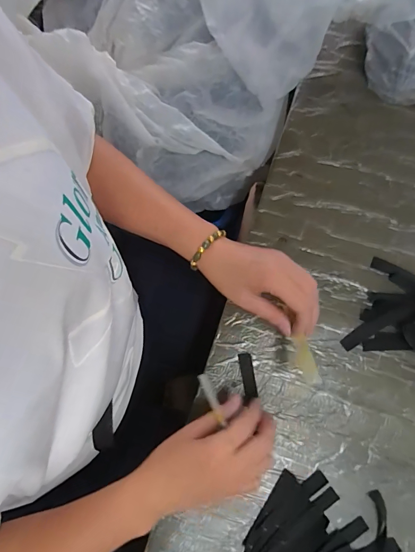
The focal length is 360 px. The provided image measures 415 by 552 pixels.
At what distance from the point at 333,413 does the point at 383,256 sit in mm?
201

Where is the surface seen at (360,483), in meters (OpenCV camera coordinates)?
(0.167, 0.228, 0.379)

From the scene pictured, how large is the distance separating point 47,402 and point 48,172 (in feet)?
0.496

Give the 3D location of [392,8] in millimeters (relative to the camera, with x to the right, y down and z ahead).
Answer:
(221, -318, 430)

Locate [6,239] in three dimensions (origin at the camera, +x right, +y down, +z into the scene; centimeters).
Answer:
(-11.5, -2.1, 20.7)

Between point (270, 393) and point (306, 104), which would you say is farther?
point (306, 104)

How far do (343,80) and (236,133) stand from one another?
0.158 m

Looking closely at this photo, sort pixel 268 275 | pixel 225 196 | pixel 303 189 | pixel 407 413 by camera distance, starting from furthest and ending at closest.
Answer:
pixel 225 196 → pixel 303 189 → pixel 407 413 → pixel 268 275

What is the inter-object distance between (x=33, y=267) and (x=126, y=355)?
8.49 inches

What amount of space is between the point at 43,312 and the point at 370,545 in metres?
0.401

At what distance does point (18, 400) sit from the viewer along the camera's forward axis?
0.700 ft

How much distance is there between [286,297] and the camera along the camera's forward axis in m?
0.337

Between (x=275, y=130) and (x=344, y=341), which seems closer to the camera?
(x=344, y=341)

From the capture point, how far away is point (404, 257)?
439 mm

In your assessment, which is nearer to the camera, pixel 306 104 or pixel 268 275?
pixel 268 275

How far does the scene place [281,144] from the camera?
1.560 ft

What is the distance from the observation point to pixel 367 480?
38.0 centimetres

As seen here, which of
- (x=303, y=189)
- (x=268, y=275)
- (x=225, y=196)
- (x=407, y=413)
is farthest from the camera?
(x=225, y=196)

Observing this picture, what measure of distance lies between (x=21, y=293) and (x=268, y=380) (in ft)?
0.941

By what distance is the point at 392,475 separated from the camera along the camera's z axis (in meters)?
0.381

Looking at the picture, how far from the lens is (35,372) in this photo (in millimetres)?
223

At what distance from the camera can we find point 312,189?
1.506ft

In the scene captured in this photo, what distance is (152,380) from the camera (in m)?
0.579
